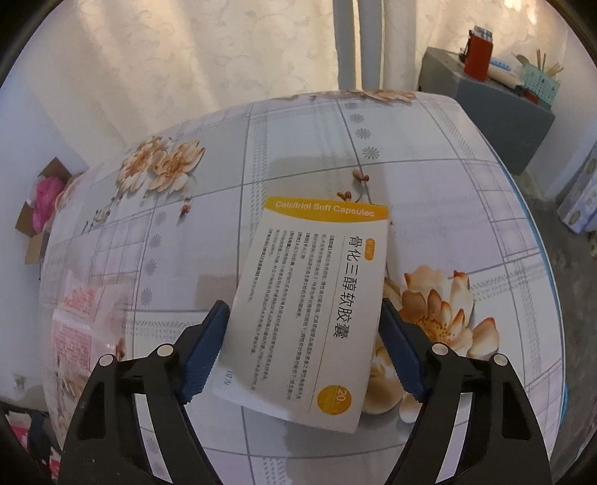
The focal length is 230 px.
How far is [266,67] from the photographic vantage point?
0.597 m

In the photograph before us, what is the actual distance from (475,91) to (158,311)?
842 mm

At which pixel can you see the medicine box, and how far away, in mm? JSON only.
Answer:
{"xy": [313, 298], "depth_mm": 97}

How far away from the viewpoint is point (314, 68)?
2.049 feet

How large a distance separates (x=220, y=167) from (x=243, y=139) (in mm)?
40

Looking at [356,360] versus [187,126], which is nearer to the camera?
[356,360]

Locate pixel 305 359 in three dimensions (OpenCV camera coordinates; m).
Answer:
(0.000, 0.045, 0.084)

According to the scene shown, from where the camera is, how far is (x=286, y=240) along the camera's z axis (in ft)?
0.373

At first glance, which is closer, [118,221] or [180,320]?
[180,320]

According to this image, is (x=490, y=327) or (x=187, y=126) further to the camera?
(x=187, y=126)

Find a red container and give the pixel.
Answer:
(478, 57)

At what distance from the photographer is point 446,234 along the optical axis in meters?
0.141

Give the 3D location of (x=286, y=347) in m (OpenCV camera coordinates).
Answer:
(-0.008, 0.042, 0.088)

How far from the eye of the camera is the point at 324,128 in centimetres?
19.8

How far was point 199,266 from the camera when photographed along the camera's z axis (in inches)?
6.04

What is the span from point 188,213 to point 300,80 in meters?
0.739

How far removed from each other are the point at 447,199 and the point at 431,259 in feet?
0.178

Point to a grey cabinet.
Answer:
(489, 108)

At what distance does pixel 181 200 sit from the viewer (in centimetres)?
18.4

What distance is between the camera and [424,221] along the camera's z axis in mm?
147
